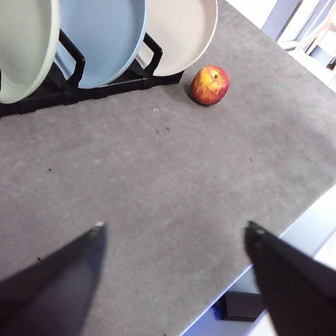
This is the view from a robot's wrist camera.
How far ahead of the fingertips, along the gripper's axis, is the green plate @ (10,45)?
36.5 cm
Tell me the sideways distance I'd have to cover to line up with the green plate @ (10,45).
22.9 cm to the left
